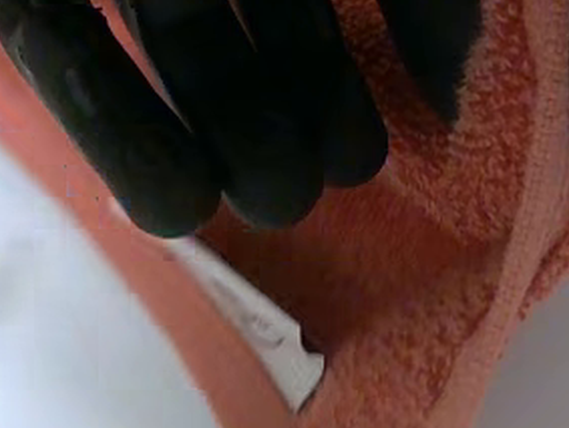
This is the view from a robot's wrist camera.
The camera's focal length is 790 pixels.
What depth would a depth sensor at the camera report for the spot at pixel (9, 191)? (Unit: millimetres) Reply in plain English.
256 millimetres from the camera.
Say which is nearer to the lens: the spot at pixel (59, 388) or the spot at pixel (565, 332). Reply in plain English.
The spot at pixel (565, 332) is nearer.
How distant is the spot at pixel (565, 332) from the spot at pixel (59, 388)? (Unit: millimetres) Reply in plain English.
Roughly 144 millimetres.
